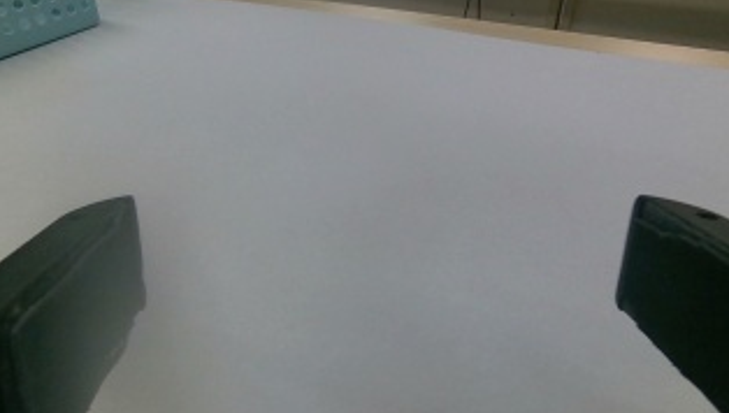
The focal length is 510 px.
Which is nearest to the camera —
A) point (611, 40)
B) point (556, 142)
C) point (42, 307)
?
point (42, 307)

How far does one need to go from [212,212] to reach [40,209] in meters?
0.086

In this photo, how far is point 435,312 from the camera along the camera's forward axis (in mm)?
191

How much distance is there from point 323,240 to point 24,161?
18.4cm

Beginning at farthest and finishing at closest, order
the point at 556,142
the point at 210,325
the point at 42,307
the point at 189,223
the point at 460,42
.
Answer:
the point at 460,42
the point at 556,142
the point at 189,223
the point at 210,325
the point at 42,307

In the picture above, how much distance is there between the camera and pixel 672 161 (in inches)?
10.65

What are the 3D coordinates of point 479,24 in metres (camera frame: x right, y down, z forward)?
(0.114, -0.182, 0.501)

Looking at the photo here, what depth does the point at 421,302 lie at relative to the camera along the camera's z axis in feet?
0.638

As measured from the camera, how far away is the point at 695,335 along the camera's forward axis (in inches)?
3.27

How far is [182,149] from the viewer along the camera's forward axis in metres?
0.281

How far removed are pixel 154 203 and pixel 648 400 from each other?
0.215 m

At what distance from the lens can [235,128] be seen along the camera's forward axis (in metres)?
0.300

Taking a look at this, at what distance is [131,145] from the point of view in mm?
285

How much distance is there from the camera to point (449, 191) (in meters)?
0.250

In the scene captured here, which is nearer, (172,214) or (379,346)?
(379,346)

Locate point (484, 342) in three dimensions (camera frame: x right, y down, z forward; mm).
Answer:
(41, 47, 181)

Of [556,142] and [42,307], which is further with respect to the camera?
[556,142]

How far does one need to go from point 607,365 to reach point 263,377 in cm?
11.4

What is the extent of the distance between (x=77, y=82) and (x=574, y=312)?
356 millimetres

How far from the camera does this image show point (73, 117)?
12.24 inches

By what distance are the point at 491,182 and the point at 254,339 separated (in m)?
0.141

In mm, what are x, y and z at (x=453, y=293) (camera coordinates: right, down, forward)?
(34, 33, 198)
